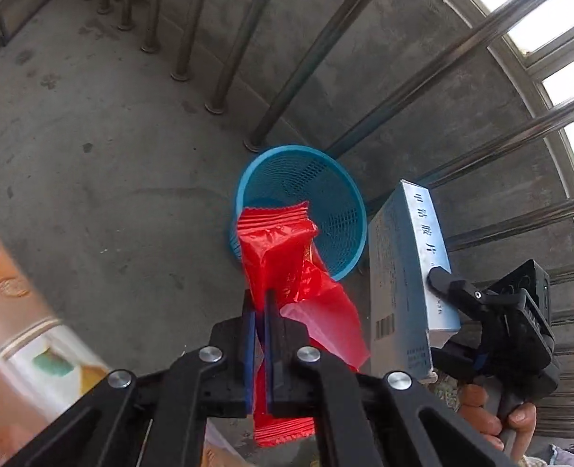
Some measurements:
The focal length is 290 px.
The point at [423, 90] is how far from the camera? ~0.367 metres
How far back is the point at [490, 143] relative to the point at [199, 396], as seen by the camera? ~0.287 metres
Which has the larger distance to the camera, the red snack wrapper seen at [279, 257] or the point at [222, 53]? the point at [222, 53]
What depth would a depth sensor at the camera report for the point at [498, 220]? ~0.559 metres
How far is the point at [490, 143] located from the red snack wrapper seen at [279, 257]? ~0.415 metres
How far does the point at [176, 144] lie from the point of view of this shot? ~0.632 metres
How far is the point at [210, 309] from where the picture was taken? ~0.589 metres
